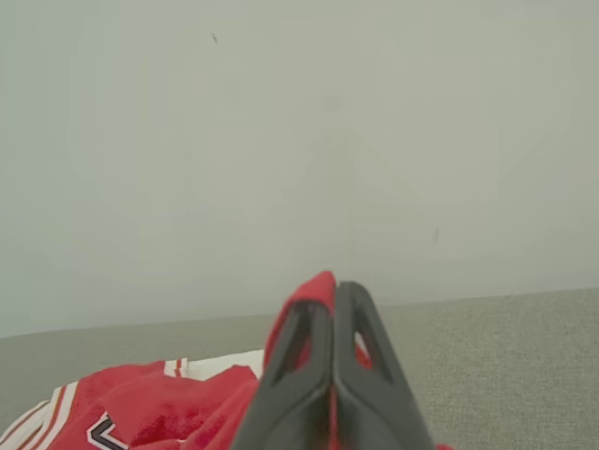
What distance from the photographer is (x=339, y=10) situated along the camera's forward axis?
22.43 inches

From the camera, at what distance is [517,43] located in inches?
20.37

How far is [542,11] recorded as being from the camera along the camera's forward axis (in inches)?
19.75

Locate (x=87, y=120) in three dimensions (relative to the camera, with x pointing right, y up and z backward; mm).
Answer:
(-258, 125, -720)

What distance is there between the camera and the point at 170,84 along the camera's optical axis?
0.664 meters

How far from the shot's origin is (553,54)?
0.508 metres

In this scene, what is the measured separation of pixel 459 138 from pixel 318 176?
161 mm

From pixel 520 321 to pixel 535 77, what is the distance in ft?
0.845

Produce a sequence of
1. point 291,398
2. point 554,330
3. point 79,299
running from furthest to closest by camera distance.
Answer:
point 79,299 → point 554,330 → point 291,398

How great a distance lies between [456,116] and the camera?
55.7 cm

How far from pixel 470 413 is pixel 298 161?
394 millimetres

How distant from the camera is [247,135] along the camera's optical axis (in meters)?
0.649

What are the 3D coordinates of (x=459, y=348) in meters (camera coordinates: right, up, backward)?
(0.111, -0.085, -0.368)

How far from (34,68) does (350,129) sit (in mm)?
402

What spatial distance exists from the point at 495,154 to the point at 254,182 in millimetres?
274

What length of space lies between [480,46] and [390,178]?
0.157 m

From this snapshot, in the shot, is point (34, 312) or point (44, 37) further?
point (34, 312)

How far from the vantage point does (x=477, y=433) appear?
28.0 centimetres

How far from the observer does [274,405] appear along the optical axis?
3.03 inches

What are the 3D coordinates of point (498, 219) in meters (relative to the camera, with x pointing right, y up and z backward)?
(0.210, 0.006, -0.570)

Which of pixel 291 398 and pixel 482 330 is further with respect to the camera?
pixel 482 330

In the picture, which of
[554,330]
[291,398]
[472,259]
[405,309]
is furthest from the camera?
[472,259]

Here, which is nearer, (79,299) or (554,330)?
(554,330)
